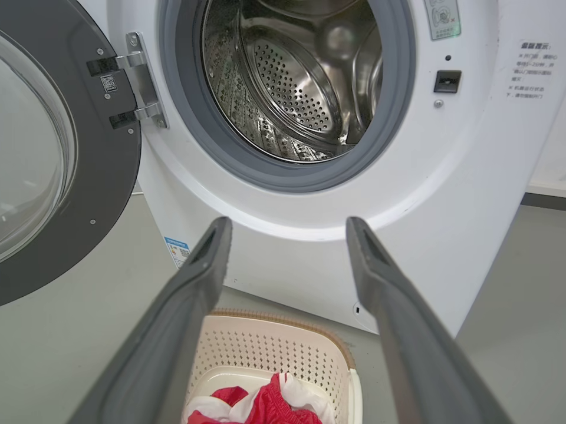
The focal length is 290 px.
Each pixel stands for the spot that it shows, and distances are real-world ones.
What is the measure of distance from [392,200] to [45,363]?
0.771 meters

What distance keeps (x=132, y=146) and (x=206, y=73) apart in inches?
6.56

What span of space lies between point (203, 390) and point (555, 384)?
0.620m

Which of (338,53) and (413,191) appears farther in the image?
(338,53)

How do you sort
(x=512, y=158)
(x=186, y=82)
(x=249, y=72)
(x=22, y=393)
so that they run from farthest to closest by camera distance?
(x=249, y=72) > (x=22, y=393) > (x=186, y=82) > (x=512, y=158)

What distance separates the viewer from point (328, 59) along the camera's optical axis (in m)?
0.681

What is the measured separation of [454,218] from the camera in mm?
355

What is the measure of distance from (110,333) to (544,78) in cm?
84.2

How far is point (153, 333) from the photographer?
0.216 feet

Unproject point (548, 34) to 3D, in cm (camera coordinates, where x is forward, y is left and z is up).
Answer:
(22.6, -21.8, 14.6)

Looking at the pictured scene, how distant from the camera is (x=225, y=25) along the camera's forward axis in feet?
2.173

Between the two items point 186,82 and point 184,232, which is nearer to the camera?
point 186,82

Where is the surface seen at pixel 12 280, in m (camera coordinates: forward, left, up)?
(0.405, 0.391, -0.099)

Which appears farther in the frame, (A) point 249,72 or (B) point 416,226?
(A) point 249,72

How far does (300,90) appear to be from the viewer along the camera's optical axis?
2.433 ft

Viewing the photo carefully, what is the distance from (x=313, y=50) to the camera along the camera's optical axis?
68.0cm

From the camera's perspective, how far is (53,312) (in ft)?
2.342

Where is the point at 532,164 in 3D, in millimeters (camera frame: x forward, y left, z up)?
(286, -251, 48)

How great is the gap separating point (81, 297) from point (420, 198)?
83.6 centimetres

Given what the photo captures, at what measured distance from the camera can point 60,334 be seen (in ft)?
2.165

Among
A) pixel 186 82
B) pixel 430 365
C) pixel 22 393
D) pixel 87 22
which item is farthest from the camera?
pixel 22 393

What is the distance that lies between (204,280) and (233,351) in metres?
0.511

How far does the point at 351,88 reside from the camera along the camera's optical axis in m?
0.702
